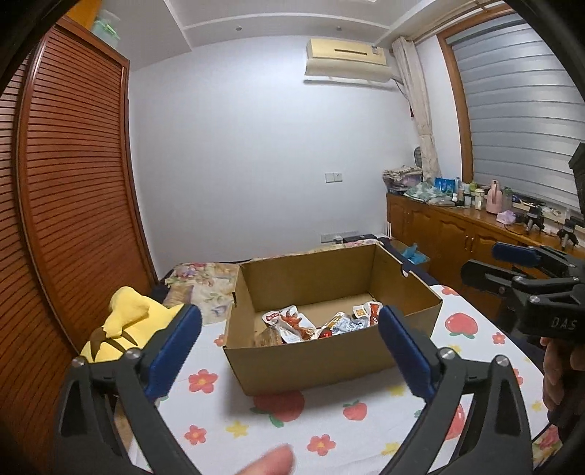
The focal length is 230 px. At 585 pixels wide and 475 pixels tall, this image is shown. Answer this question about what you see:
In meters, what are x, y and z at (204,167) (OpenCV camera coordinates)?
(-0.788, -0.681, 1.873)

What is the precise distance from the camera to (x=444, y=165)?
166.7 centimetres

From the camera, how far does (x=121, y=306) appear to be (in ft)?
1.665

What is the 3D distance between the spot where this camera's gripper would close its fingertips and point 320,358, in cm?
17.4

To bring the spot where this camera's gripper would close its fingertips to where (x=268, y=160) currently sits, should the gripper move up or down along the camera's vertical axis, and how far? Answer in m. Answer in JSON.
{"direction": "up", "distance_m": 0.779}

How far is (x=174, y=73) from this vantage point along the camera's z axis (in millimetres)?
1502

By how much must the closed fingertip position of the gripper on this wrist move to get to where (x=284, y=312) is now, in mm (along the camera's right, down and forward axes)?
(-13, 114, 325)

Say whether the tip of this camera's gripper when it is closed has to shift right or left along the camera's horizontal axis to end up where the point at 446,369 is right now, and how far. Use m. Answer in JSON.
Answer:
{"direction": "right", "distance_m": 0.055}

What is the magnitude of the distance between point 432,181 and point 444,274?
0.873m

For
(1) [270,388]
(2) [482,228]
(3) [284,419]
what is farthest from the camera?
(2) [482,228]

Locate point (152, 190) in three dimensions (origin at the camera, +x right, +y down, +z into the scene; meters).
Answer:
(-1.348, -0.503, 1.849)

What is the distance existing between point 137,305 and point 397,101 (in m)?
2.717

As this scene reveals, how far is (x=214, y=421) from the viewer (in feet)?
0.770

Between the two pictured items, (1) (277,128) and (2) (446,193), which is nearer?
(2) (446,193)

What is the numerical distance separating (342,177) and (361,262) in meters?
1.777

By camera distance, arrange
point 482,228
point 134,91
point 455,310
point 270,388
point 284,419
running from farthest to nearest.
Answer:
point 134,91, point 482,228, point 455,310, point 270,388, point 284,419

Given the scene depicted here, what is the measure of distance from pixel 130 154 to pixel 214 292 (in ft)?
5.620

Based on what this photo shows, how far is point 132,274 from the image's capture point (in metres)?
0.907

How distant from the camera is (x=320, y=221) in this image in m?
2.201

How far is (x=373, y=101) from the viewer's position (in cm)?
186.2

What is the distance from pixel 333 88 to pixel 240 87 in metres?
0.886

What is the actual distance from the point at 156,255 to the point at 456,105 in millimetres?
3218

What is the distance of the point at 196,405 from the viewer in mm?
258

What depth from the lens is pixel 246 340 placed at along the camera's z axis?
0.346m

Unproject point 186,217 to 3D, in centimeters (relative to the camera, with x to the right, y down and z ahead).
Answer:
(-100.1, -23.3, 199.5)

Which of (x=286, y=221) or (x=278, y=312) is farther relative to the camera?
(x=286, y=221)
